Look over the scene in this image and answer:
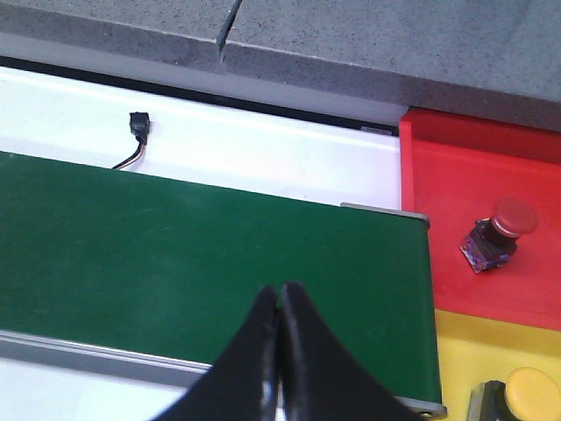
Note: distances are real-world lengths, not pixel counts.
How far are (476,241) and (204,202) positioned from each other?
25.7cm

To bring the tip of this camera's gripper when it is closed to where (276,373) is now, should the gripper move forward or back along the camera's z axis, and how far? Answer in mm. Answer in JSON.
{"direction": "back", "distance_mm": 38}

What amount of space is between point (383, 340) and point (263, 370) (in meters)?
0.258

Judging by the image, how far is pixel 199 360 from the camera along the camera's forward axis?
29.0 centimetres

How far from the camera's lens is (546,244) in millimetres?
454

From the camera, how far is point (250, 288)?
32.4 centimetres

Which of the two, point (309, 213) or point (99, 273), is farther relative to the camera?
point (309, 213)

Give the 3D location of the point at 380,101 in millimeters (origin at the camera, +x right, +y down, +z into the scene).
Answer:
(117, -112, 489)

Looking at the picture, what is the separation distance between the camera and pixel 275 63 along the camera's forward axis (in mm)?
469

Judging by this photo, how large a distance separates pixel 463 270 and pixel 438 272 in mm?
26

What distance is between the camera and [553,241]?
45.7cm

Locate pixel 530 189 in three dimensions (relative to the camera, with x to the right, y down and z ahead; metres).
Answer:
(0.290, -0.012, 0.499)

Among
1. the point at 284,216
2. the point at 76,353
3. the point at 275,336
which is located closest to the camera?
the point at 275,336

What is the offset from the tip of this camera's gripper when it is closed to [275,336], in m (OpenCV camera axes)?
(-0.003, -0.005, -0.029)

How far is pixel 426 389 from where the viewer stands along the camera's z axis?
0.953 ft

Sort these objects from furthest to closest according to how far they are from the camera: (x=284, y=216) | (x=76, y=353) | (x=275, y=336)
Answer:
1. (x=284, y=216)
2. (x=76, y=353)
3. (x=275, y=336)

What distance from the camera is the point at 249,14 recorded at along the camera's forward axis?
19.43 inches

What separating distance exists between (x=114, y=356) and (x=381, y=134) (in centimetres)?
38.6

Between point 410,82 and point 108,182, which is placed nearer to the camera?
point 108,182

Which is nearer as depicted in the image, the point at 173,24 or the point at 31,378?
the point at 31,378

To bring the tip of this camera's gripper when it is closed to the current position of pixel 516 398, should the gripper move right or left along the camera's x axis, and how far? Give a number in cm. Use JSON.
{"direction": "right", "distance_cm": 15.3}

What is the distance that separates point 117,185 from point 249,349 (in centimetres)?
31.7

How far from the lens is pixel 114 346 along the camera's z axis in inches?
11.43

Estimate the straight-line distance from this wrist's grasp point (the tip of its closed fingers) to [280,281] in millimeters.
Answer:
215

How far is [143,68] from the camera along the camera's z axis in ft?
1.708

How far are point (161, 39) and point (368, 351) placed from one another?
372 millimetres

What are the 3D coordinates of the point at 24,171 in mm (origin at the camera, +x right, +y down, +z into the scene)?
(-213, -24, 366)
